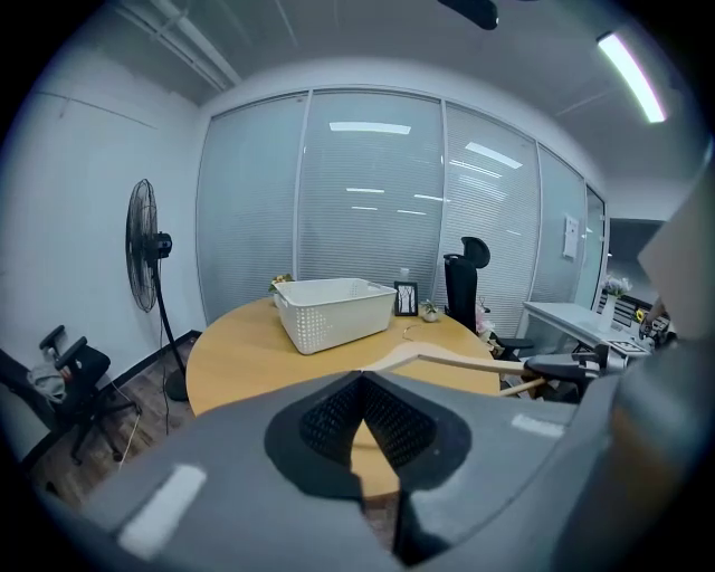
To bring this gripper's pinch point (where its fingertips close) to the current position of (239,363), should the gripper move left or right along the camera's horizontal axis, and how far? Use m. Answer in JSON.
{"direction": "left", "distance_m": 0.290}

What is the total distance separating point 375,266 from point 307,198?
0.70 meters

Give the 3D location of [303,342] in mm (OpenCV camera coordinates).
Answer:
(-134, 131, 382)

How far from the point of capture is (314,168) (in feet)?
3.42

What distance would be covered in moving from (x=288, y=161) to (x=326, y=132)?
0.36 metres

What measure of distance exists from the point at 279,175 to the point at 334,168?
0.42m

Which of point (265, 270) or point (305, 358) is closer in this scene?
point (305, 358)

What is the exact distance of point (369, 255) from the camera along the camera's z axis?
1185 millimetres

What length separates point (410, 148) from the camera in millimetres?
989

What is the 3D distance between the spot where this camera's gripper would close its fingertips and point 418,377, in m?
0.31

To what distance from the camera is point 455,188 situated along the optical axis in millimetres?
1045

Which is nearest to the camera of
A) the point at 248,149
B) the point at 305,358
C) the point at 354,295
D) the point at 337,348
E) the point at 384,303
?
the point at 305,358

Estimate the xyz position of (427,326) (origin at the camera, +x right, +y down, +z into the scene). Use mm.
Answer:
(262, 151, 618)

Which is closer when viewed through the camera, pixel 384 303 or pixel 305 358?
pixel 305 358

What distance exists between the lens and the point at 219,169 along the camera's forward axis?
3.365 ft

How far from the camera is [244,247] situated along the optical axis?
3.879 ft

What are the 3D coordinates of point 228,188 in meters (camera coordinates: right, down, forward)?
(-1.086, -0.828, 1.070)

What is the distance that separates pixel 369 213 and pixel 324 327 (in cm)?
95.5

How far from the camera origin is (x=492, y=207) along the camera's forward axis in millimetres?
1061

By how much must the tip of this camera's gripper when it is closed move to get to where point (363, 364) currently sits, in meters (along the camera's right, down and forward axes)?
(0.002, 0.132, 0.276)

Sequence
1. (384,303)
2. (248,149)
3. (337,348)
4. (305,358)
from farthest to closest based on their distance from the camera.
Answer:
(248,149) > (384,303) > (337,348) > (305,358)

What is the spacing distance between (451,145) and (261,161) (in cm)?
146.5

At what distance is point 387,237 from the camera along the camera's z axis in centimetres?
115.2

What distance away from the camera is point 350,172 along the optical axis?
1.05 meters

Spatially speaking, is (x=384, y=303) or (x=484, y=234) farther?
(x=484, y=234)

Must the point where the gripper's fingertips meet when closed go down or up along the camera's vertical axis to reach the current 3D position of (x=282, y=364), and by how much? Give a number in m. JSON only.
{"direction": "down", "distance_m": 0.126}

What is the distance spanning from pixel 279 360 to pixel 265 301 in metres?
0.47
